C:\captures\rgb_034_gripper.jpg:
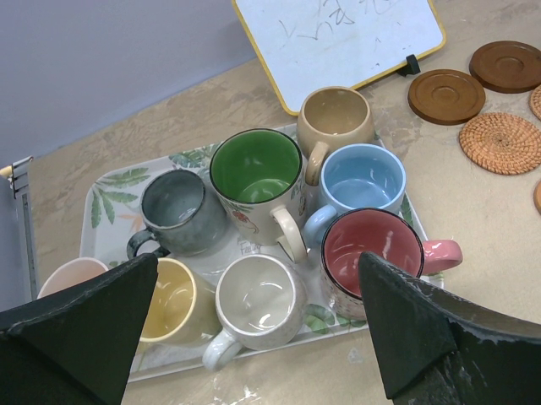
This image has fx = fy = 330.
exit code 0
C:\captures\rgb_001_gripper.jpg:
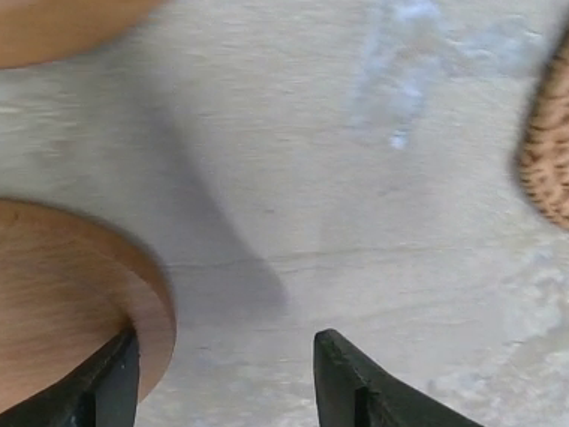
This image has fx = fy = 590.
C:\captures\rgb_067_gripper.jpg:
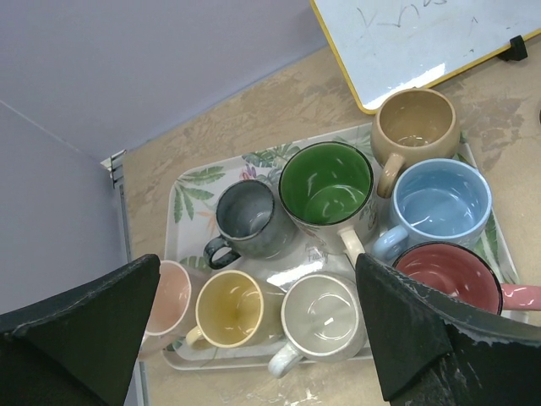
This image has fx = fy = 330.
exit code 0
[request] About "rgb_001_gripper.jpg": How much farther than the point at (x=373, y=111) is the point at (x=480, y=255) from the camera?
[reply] 4.3cm.
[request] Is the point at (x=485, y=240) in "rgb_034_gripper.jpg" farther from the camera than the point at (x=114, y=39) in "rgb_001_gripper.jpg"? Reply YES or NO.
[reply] YES.
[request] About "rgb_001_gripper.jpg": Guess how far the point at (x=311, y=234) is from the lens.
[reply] 14.7cm.
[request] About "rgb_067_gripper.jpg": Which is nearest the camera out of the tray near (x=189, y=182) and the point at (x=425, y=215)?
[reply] The point at (x=425, y=215).
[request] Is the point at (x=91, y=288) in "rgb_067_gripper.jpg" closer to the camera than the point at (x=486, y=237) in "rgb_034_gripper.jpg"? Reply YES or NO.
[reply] YES.
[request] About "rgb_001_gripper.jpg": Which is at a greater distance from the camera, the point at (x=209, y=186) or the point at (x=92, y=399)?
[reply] The point at (x=209, y=186).
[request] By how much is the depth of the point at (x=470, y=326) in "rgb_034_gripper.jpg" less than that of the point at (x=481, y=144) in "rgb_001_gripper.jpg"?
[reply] 7.5cm.
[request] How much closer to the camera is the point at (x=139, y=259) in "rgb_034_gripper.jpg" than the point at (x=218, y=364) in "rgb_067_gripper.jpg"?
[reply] 29.3cm.
